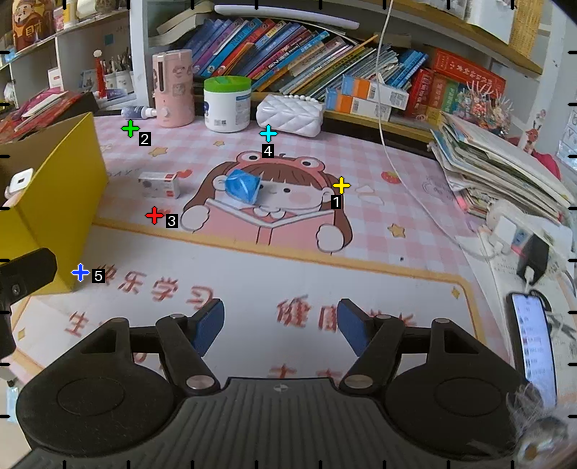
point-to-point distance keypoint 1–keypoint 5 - 36.3 cm
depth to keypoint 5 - 23.5 cm
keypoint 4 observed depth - 49.3 cm
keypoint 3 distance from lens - 30.7 cm
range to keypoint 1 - 38.5 cm
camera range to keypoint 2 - 49.4 cm
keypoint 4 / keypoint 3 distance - 28.9 cm
